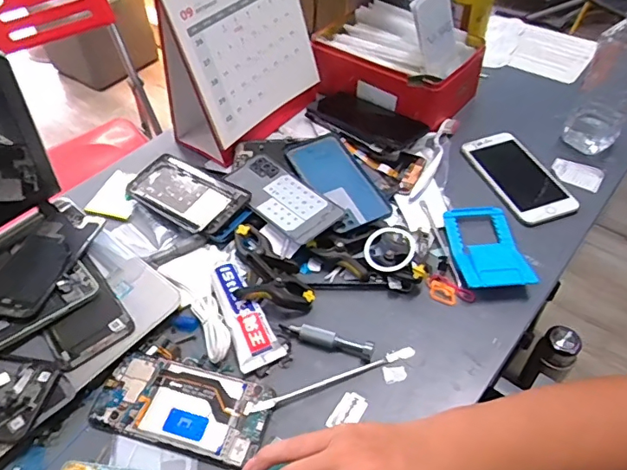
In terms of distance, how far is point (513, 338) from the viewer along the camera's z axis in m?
0.492

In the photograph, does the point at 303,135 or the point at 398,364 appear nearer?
the point at 398,364

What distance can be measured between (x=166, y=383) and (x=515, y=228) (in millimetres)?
414

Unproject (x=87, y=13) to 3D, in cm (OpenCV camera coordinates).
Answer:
(-48.8, -47.8, 107.8)

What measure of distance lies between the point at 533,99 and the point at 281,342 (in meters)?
0.565

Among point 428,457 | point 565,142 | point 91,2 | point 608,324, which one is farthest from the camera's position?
point 608,324

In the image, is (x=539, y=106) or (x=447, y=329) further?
(x=539, y=106)

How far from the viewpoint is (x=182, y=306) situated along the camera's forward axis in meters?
0.522

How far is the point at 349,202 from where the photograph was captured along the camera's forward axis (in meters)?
0.591

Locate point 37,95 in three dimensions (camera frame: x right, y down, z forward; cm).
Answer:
(-119.4, -60.4, 216.9)

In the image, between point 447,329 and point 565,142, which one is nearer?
point 447,329

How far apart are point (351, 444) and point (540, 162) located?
1.510 feet

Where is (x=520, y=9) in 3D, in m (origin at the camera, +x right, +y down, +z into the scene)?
(0.932, -1.016, 2.245)

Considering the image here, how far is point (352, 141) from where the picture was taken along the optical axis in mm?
659

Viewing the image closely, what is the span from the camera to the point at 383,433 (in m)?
0.383

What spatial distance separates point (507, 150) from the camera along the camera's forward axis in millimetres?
683

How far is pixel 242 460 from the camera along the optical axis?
421mm

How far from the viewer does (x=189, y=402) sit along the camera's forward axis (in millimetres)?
450

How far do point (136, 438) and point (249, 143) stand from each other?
0.382 meters

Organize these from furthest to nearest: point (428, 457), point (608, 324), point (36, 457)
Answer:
1. point (608, 324)
2. point (36, 457)
3. point (428, 457)

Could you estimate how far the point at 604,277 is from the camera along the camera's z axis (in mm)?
1387

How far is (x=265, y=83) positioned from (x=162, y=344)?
0.371 metres

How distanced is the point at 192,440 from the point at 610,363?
3.769 feet
